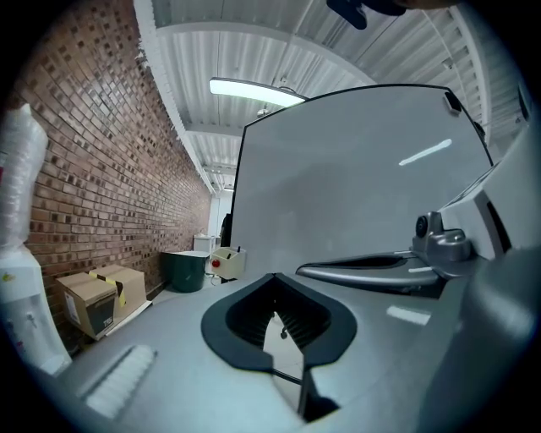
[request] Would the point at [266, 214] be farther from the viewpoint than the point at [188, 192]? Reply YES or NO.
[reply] NO
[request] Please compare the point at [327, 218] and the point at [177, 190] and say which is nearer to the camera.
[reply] point at [327, 218]
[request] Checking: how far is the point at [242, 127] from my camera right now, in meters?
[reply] 2.27
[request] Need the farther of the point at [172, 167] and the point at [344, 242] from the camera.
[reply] point at [172, 167]
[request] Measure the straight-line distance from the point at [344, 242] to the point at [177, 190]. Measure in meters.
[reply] 2.73
